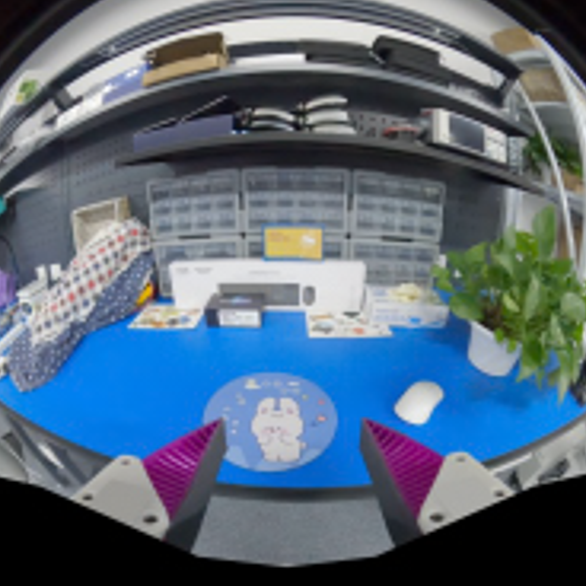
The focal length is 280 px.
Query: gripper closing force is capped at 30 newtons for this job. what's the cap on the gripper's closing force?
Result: the closing force is capped at 30 newtons.
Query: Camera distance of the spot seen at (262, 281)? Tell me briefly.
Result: Around 729 mm.
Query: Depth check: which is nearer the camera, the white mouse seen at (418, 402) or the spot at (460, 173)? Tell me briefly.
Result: I'd say the white mouse seen at (418, 402).
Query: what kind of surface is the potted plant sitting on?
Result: it's sitting on a bright blue desk or workbench top.
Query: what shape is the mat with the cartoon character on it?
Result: the mat is round.
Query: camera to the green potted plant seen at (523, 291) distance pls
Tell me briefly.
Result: 362 mm, roughly.
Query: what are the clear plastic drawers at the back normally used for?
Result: they're normally used for storing and sorting small parts.
